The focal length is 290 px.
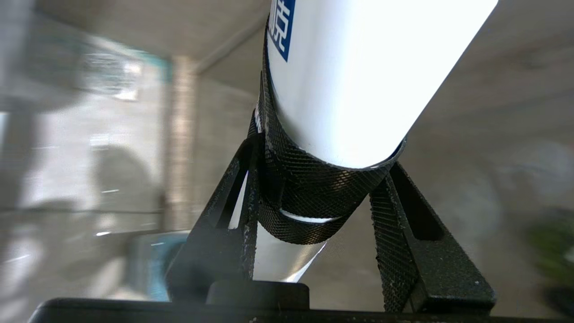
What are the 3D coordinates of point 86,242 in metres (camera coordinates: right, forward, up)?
(-0.392, 0.548, -0.164)

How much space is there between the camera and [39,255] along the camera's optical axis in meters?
0.503

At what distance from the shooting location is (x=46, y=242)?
511 mm

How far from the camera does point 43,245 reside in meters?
0.509

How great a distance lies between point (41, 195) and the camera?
0.518 m

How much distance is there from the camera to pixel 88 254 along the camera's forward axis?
54.8 centimetres

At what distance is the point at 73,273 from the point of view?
1.733 feet

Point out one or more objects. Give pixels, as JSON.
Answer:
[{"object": "white cleaner bottle", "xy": [358, 80]}]

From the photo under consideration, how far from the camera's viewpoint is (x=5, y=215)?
484mm

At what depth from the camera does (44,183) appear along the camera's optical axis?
523 millimetres
